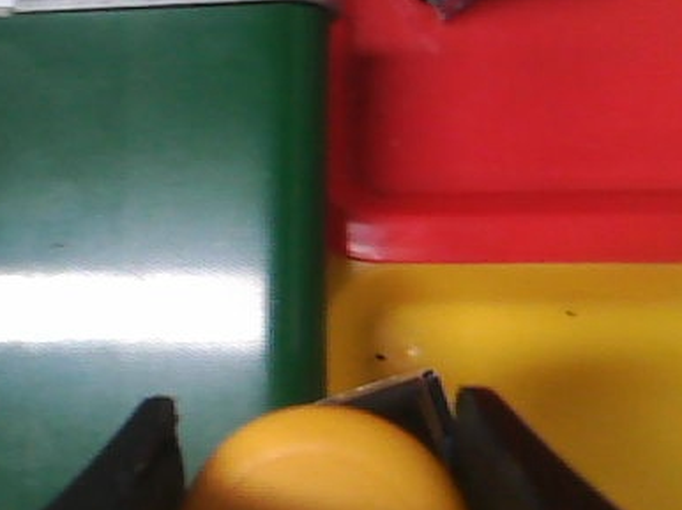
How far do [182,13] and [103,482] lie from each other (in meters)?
0.151

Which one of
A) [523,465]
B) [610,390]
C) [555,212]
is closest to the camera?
[523,465]

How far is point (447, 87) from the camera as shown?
0.275 m

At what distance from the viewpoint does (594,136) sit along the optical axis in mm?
269

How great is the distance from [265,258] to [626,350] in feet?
0.392

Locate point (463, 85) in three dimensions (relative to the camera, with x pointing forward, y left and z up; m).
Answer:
(0.275, -0.039, 0.054)

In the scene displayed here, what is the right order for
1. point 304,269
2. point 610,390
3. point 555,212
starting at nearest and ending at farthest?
point 304,269, point 555,212, point 610,390

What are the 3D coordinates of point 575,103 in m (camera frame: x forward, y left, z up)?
(0.271, -0.072, 0.047)

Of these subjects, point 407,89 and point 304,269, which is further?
point 407,89

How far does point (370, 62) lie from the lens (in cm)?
27.6

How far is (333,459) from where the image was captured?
9.9cm

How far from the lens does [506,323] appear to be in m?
0.265

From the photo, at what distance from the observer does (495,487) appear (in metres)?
0.094

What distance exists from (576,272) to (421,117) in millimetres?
67

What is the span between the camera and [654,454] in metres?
0.262

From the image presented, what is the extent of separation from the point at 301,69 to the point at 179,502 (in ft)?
0.433

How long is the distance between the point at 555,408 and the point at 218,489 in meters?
0.182

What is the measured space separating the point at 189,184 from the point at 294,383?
54 millimetres

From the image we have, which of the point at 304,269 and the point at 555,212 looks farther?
the point at 555,212

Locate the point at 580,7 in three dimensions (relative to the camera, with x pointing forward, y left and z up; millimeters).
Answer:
(275, -75, 78)

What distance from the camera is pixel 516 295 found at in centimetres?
26.5

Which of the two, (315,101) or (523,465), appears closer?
(523,465)

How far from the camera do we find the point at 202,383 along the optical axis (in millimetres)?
207
